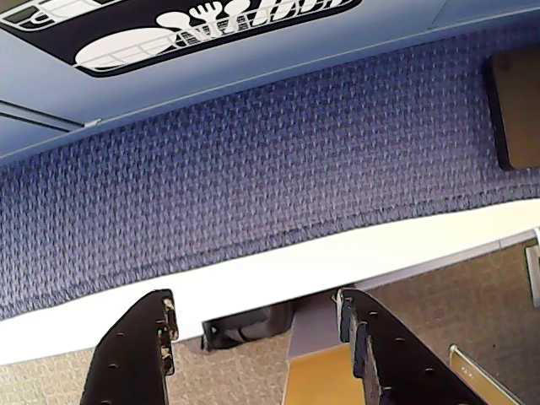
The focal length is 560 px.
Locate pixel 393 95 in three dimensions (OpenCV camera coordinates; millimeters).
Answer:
(61, -61, 321)

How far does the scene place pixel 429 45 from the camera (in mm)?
319

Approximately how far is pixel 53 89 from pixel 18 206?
12.4 cm

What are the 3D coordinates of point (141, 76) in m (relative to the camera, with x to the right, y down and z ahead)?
(-0.072, -0.060, 0.266)

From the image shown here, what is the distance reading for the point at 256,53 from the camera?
0.276m

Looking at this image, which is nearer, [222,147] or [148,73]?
[148,73]

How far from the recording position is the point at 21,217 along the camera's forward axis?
343 mm

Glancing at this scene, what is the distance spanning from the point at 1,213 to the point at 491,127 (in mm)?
309

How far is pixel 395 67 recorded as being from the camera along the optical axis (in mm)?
320

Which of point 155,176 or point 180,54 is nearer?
point 180,54

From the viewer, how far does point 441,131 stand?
1.049 ft

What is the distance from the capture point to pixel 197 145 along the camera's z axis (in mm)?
331

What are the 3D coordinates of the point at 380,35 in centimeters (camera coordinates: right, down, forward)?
(4.8, -8.8, 29.0)

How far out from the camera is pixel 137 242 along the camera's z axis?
1.107 ft

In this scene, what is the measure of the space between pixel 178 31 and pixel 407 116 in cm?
15.2

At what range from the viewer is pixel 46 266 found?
1.130 ft

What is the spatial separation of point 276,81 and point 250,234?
3.63 inches

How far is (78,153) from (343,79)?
16.8 cm

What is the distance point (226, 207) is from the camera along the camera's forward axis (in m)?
0.332

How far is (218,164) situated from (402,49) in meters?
0.128
